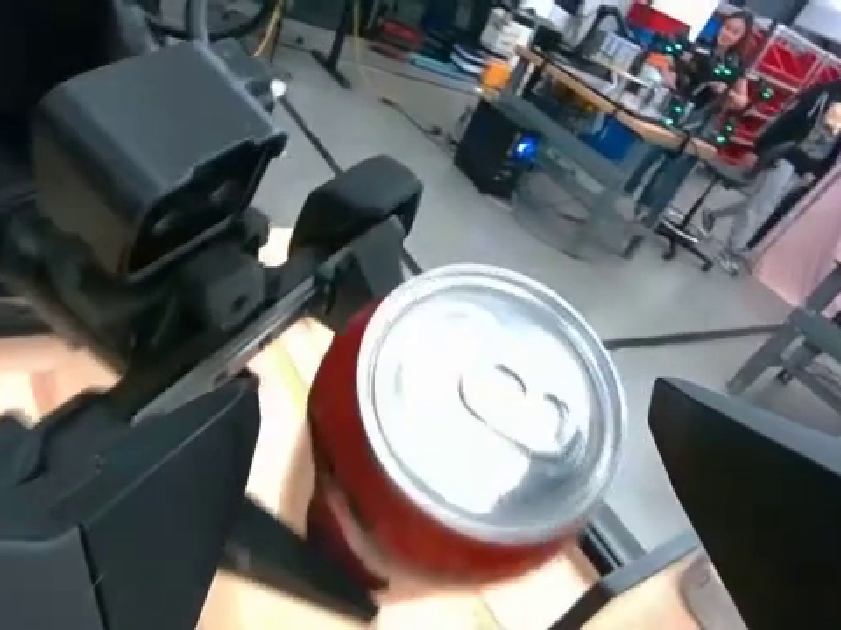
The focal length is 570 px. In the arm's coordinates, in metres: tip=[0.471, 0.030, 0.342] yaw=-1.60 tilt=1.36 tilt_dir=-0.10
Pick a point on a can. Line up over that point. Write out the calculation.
Can: pixel (470, 412)
Spot straight below the gripper: (468, 406)
Offset right in the picture ≈ -0.003 m
Offset up in the picture ≈ -0.007 m
Picture right, in the arm's axes = (cos(yaw), sin(yaw)) = (cos(-1.60), sin(-1.60)) = (-0.029, -1.000)
Picture up, in the arm's axes = (-sin(yaw), cos(yaw)) = (1.000, -0.029)
Move = offset right · picture right + offset up · picture up = -0.003 · (-0.029, -1.000) + (-0.007) · (1.000, -0.029) = (-0.007, 0.003) m
New position = tip + move = (0.471, 0.030) + (-0.007, 0.003) = (0.464, 0.033) m
Distance to move = √((-0.007)² + 0.003²) = 0.008 m
Lined up already (within 0.02 m)? 0.008 < 0.02, so yes
